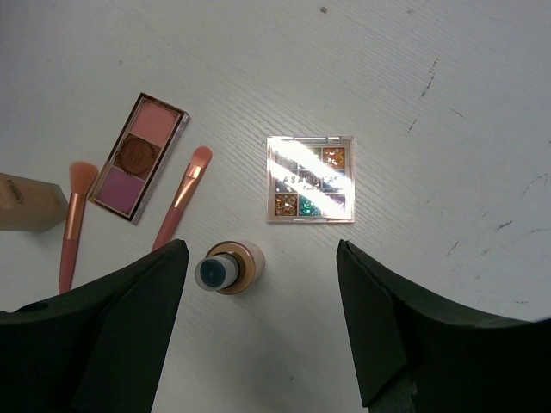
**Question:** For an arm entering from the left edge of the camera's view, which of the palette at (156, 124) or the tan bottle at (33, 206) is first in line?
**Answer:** the tan bottle

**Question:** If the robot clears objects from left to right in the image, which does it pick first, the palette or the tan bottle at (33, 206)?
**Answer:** the tan bottle

